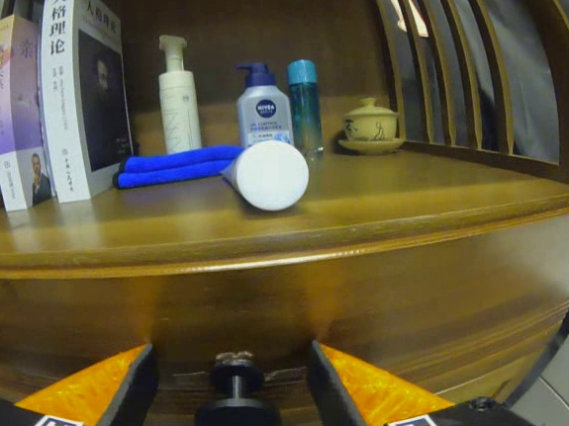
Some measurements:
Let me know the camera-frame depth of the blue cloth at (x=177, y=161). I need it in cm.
30.1
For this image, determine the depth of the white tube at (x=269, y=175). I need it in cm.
16.1
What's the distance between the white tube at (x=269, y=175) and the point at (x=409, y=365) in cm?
14.6
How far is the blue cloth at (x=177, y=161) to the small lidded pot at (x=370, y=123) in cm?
23.9
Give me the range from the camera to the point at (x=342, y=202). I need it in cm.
18.2
